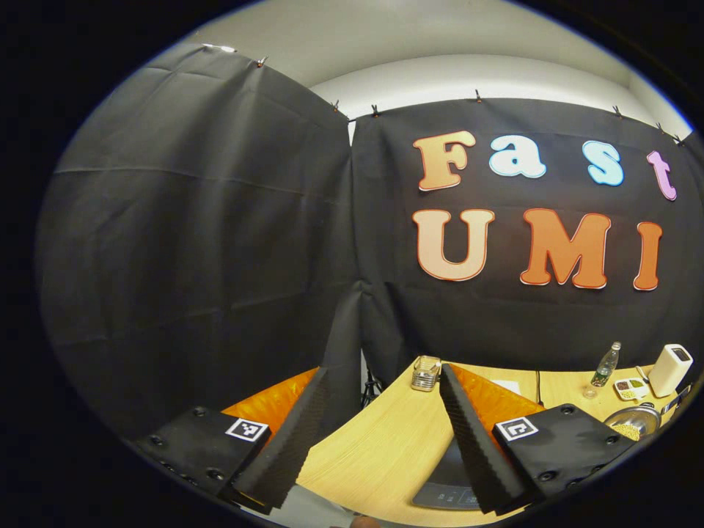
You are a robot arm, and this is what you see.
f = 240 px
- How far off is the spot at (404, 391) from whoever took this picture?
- 538mm or so.
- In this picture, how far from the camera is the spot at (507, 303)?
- Close to 679mm.
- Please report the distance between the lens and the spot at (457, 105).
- It's roughly 739mm from the lens.
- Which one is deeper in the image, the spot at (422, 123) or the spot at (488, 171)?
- the spot at (422, 123)
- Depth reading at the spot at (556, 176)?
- It's roughly 532mm from the lens.
